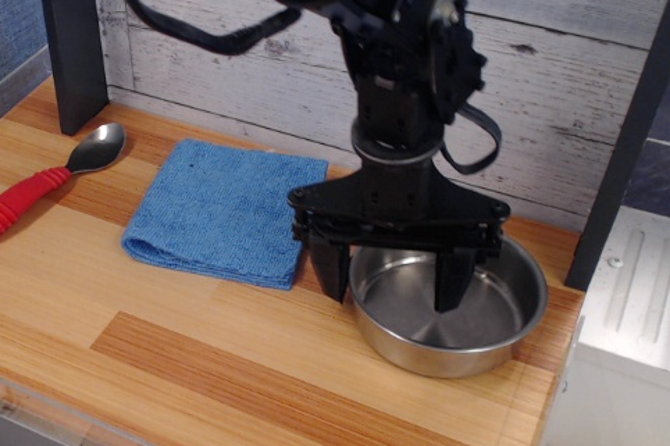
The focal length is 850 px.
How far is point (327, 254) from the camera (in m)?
0.419
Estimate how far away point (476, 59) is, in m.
0.344
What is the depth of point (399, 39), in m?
0.295
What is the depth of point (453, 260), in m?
0.400
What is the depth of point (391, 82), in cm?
33.4
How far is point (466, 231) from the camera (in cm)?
39.7
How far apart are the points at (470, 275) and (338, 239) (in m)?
0.065
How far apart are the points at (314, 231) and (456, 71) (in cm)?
11.1
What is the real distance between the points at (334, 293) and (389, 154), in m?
0.107
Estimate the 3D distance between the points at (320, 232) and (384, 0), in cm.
14.8
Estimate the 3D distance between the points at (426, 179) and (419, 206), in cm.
1.5
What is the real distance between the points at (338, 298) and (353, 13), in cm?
19.6
